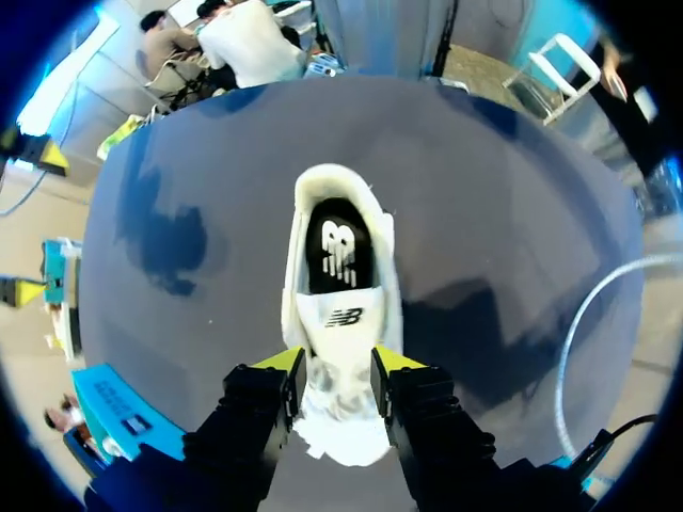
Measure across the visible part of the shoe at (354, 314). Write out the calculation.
Physical span ≈ 8.0 cm
Edges: (282, 314), (400, 314)
Span in the image = 400 − 282 = 118 px
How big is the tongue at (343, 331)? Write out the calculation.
Physical span ≈ 4.8 cm
Edges: (308, 334), (381, 328)
Span in the image = √((381 − 308)² + (334 − 328)²) = 73 px
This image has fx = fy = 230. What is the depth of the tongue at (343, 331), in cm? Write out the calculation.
Distance = focal length × physical span / span in the image = 230 × 4.8 / 73 = 15.1 cm
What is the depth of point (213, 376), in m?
0.25
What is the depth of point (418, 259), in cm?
23.1
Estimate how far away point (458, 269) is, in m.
0.22
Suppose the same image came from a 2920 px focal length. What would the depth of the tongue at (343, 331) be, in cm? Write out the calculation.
Distance = focal length × physical span / span in the image = 2920 × 4.8 / 73 = 192.0 cm
